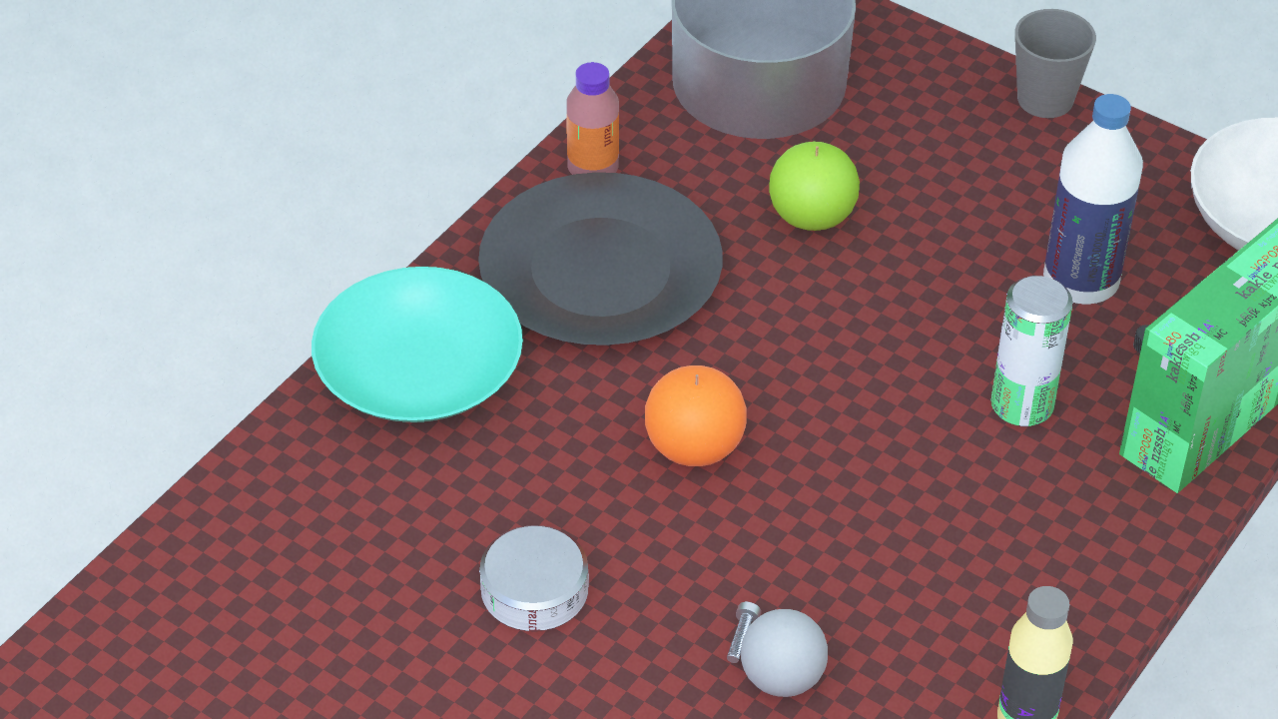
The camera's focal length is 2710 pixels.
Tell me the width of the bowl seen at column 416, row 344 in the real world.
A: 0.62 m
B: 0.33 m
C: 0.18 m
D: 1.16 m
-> C
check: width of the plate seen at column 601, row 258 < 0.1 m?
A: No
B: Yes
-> A
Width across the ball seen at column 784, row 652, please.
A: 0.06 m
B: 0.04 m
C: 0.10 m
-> A
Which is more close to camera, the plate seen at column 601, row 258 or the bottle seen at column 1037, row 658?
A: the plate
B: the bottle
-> B
